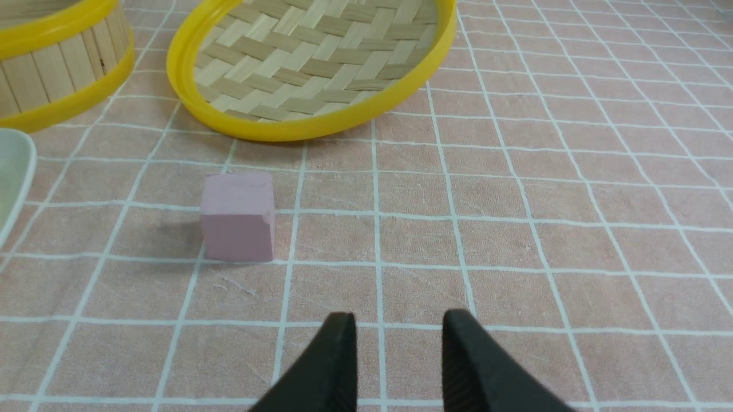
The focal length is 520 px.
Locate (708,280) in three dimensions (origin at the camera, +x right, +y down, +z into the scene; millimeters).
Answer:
(179, 35, 282)

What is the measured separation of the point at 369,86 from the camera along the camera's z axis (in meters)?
0.362

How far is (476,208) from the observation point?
0.317 m

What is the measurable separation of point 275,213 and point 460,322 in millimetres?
213

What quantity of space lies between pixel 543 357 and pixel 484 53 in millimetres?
316

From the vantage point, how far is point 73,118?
0.363 meters

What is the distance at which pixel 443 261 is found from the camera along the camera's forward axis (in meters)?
0.284

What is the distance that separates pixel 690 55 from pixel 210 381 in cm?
50.1

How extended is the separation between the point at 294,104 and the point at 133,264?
6.23 inches

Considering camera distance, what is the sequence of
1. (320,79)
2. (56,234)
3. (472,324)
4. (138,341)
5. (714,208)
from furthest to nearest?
(320,79)
(714,208)
(56,234)
(138,341)
(472,324)

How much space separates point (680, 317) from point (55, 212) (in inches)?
13.40

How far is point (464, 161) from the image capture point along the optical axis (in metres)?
0.352

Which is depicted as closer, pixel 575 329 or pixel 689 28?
pixel 575 329

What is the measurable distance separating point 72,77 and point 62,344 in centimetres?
20.4

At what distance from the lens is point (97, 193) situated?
12.16 inches

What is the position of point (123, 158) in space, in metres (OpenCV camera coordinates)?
(-0.162, -0.036, 0.334)

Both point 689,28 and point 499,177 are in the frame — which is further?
point 689,28

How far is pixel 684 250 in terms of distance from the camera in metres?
0.298

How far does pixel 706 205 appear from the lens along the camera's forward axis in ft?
1.076

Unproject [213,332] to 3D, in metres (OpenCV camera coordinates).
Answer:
(-0.077, 0.055, 0.244)

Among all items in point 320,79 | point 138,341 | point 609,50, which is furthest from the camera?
point 609,50

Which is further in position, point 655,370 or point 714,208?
point 714,208

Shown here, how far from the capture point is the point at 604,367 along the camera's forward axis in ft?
0.786
